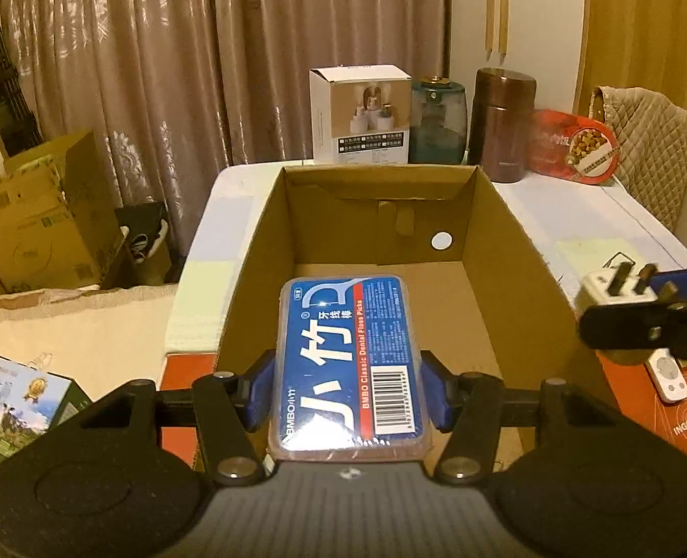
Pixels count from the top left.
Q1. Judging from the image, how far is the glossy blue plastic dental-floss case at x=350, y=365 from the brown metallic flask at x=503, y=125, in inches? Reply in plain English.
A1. I'd say 23.3 inches.

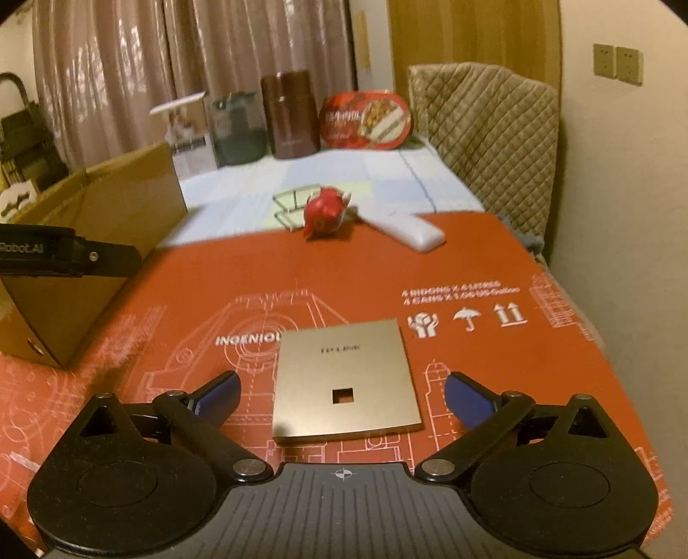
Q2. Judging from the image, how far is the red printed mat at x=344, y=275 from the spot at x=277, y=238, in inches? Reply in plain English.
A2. I'd say 4.7 inches.

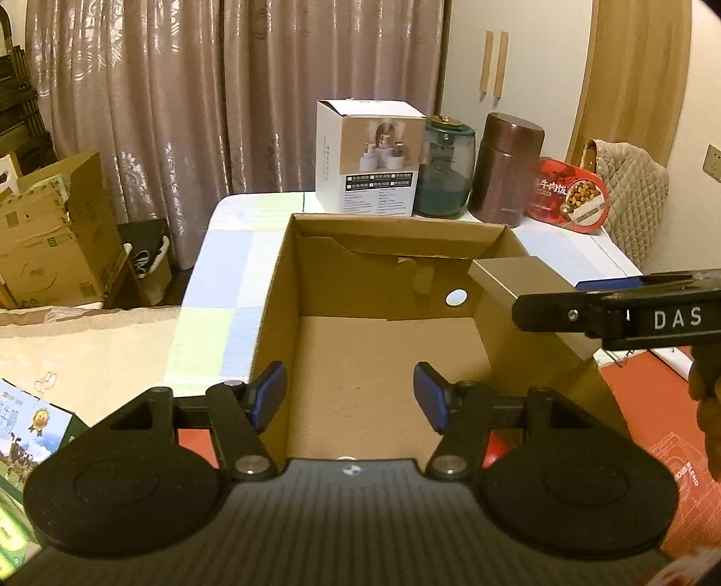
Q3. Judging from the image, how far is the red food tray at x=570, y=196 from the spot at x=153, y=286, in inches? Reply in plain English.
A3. I'd say 56.9 inches.

